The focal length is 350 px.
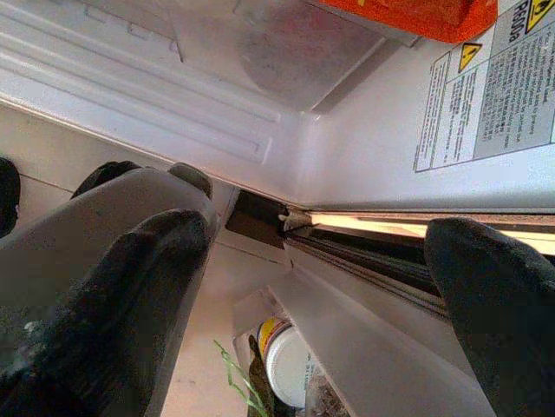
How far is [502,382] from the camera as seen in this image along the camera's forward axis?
72 mm

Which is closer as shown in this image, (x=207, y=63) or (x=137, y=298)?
(x=137, y=298)

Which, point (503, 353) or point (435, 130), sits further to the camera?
point (435, 130)

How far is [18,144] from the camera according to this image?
46.9 cm

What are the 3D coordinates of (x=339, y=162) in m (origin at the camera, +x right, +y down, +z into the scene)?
(0.059, -0.041, 0.339)

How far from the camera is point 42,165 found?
1.587 ft

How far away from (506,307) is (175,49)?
0.404m

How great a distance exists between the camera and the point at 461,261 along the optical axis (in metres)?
0.087

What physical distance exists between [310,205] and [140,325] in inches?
13.09

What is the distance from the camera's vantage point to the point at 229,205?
1.681ft

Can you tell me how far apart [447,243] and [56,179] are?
537 mm

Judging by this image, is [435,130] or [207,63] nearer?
[435,130]

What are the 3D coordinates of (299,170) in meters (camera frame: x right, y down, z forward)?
(0.026, -0.040, 0.419)

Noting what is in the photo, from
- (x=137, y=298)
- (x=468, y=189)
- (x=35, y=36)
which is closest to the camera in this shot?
(x=137, y=298)

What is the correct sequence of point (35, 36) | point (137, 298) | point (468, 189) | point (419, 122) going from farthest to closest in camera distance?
point (35, 36), point (419, 122), point (468, 189), point (137, 298)

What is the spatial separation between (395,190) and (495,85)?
7.9cm

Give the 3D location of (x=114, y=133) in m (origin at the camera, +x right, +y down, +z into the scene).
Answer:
(-0.187, -0.081, 0.397)

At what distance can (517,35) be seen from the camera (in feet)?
0.454

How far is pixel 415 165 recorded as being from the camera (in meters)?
0.191

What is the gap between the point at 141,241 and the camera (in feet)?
0.236

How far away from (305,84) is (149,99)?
0.174 m

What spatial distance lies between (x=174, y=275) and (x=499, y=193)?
12.4cm

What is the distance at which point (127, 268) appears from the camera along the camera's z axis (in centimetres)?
6.5
